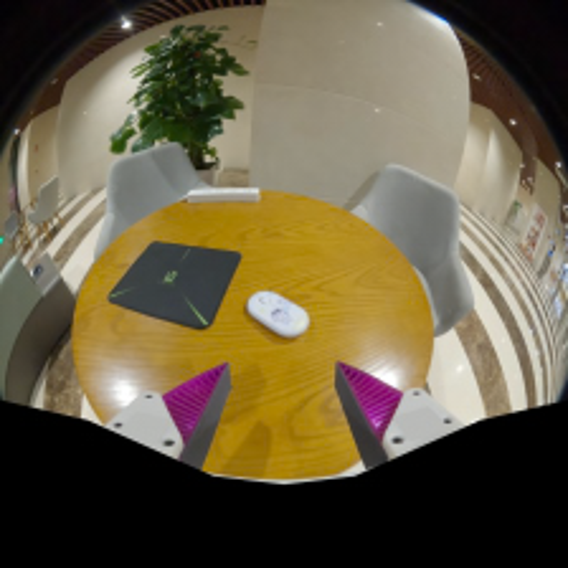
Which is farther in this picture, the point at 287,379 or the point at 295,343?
the point at 295,343

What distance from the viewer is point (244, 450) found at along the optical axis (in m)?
0.213

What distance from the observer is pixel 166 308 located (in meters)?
0.352

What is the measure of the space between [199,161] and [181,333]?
183.1cm

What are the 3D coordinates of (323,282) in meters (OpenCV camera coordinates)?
(0.077, -0.001, 0.435)

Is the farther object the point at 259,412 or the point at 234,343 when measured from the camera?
the point at 234,343

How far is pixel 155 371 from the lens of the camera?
271 mm

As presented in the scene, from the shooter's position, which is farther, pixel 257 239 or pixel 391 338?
pixel 257 239

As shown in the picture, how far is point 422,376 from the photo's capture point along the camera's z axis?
295mm

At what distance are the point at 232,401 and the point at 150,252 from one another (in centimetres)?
39.0

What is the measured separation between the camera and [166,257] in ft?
1.465

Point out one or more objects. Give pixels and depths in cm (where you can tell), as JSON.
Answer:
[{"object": "leafy green plant", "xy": [183, 90]}, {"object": "white mouse", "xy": [280, 313], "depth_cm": 34.3}, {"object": "dark mouse mat", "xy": [176, 277], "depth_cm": 40.6}, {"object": "round wooden table", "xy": [330, 254], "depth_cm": 50.3}]

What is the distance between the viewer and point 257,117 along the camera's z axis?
0.830 meters

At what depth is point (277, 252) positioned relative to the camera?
49.0 centimetres

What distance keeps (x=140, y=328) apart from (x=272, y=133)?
39.93 inches

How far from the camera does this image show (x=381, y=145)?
3.220 feet

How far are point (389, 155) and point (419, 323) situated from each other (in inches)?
43.36

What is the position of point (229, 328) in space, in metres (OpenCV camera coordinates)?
(-0.088, 0.072, 0.343)
